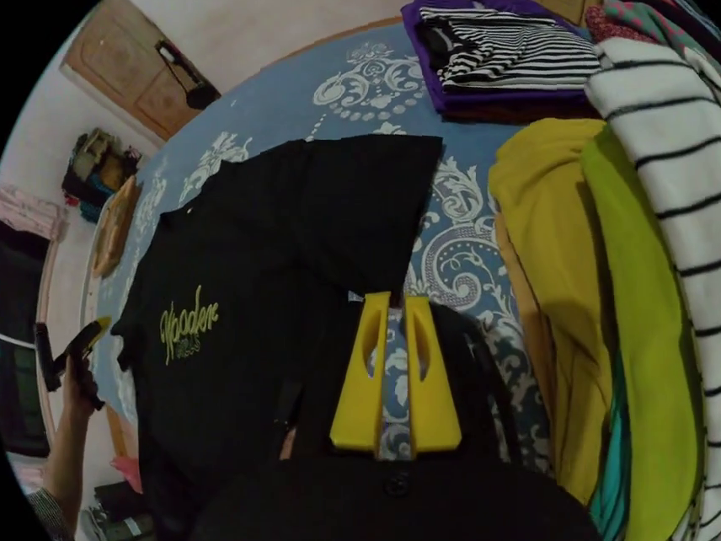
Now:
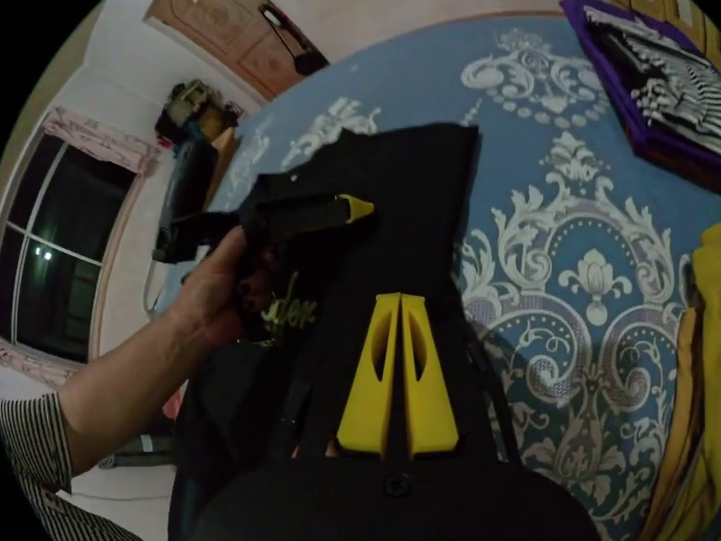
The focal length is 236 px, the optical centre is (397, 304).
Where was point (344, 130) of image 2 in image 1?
[223, 161]
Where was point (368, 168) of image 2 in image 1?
[242, 190]
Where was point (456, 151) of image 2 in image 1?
[299, 163]
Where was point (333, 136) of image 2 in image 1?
[216, 167]
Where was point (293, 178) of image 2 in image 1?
[188, 211]
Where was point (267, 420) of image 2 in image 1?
[202, 420]
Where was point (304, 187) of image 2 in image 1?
[197, 216]
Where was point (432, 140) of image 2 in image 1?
[285, 156]
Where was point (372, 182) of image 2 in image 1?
[245, 199]
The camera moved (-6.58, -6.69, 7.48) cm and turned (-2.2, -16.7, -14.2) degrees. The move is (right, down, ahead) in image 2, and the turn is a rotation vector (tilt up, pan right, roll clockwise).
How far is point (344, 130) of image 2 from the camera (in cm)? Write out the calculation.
Match in image 1: (223, 161)
Lens distortion: too large to triangulate
Depth by eye ≈ 33.9 cm
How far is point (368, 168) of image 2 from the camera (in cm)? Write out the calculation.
Match in image 1: (242, 190)
Lens distortion: too large to triangulate
Depth by eye ≈ 29.9 cm
